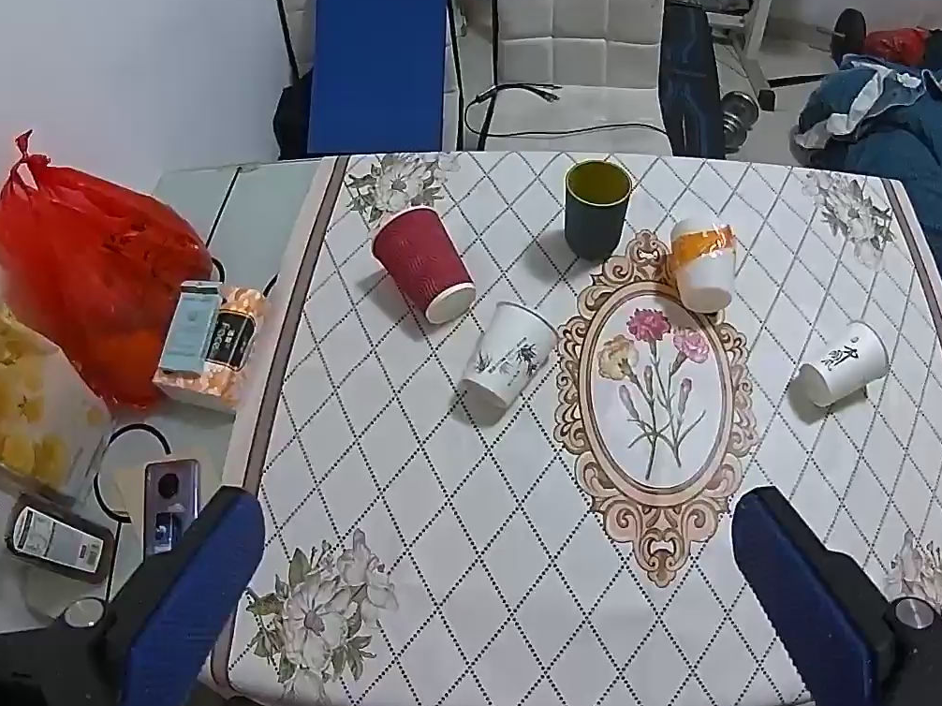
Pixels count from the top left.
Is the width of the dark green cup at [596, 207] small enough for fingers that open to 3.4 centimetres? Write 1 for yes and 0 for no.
0

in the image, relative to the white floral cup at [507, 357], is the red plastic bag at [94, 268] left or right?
left

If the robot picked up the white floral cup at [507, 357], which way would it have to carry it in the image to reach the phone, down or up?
down

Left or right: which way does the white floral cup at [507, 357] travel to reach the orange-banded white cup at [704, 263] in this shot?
right

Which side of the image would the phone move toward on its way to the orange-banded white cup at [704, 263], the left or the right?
right

